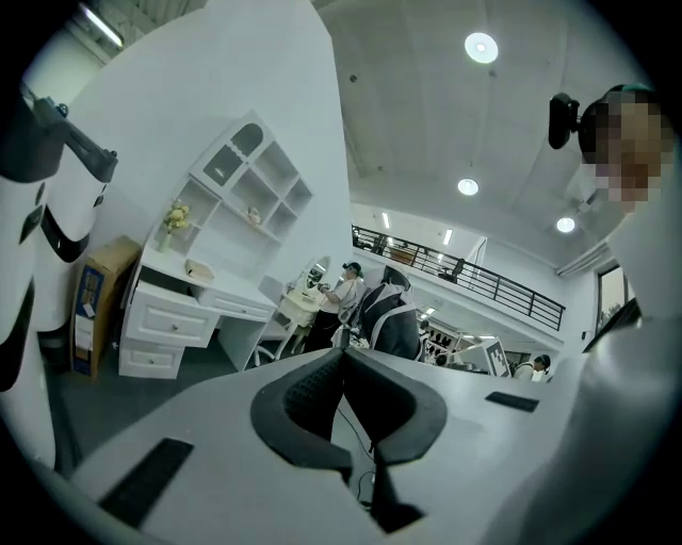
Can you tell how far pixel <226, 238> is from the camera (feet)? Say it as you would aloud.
four feet
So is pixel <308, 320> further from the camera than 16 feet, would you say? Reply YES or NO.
NO
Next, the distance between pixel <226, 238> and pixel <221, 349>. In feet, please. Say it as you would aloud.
four feet
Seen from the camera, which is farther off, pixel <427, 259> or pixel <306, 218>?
pixel <427, 259>
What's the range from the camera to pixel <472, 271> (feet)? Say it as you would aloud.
fifteen feet
